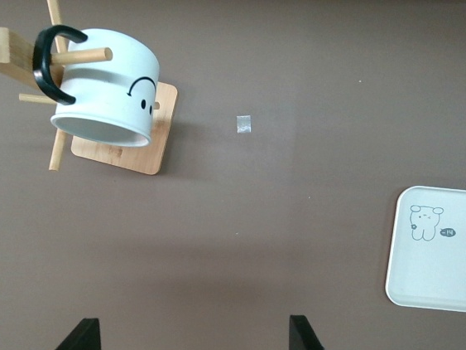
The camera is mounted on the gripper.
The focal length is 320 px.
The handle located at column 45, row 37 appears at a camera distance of 9.5 inches.
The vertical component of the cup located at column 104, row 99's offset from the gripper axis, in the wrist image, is 5.4 inches up.
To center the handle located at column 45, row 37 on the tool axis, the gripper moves 4.7 inches left and 7.1 inches up.
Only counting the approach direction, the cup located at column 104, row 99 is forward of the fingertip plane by 4.4 inches.
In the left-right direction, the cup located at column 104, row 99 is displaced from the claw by 3.3 inches left.
